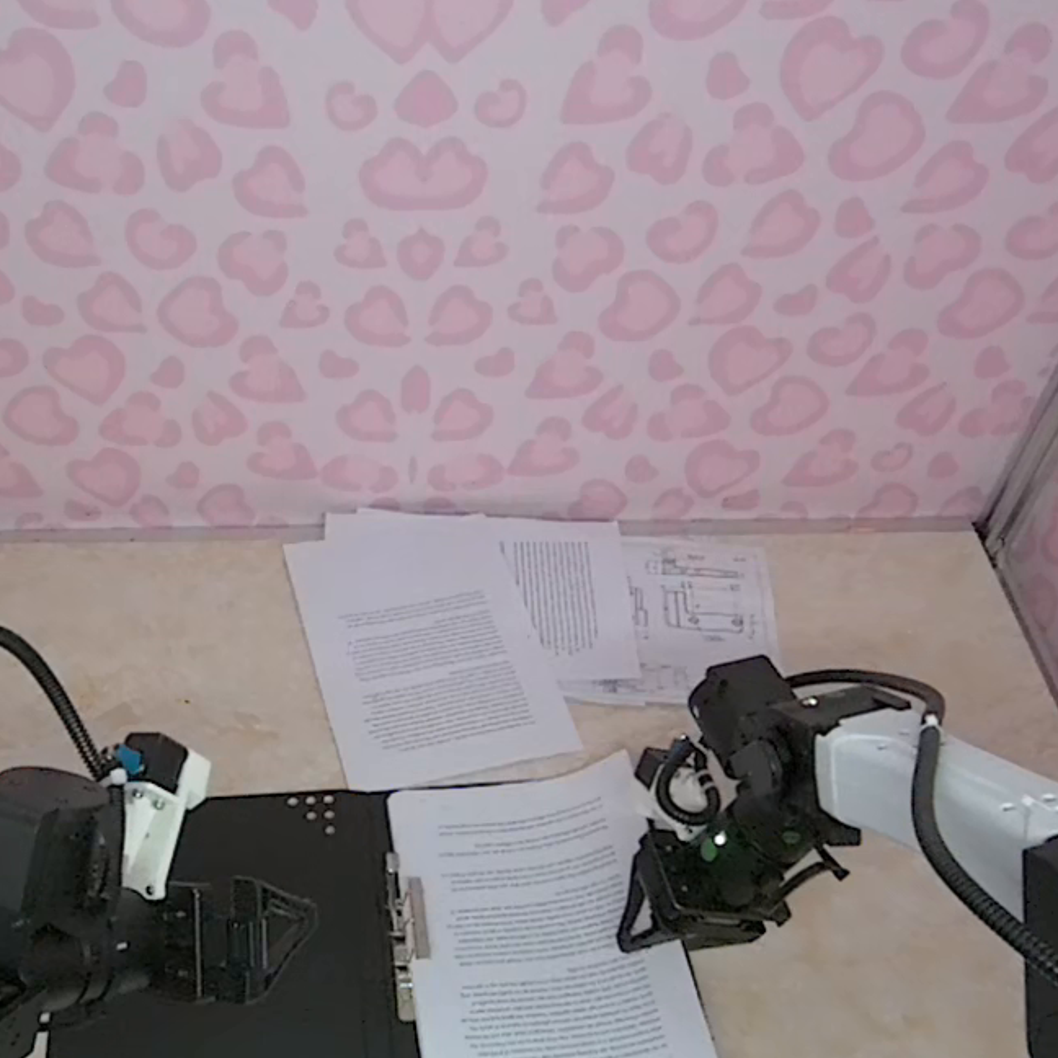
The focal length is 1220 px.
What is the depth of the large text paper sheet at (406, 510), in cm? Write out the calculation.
Opposite edges: (328, 510), (484, 510)
Physical span ≈ 15.8 cm
Span in pixels = 484 − 328 = 156 px
Distance from the camera = focal length × physical span / span in pixels = 1220 × 15.8 / 156 = 123.6 cm
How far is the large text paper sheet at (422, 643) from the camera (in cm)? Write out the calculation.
Opposite edges: (310, 669), (534, 617)
Physical span ≈ 22.0 cm
Span in pixels = √((534 − 310)² + (669 − 617)²) = 230 px
Distance from the camera = focal length × physical span / span in pixels = 1220 × 22.0 / 230 = 116.7 cm
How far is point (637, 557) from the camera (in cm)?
121.4
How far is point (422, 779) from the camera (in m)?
1.044
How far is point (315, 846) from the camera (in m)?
1.006
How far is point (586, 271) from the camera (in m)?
1.051
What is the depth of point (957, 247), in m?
1.033
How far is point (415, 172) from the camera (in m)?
0.985
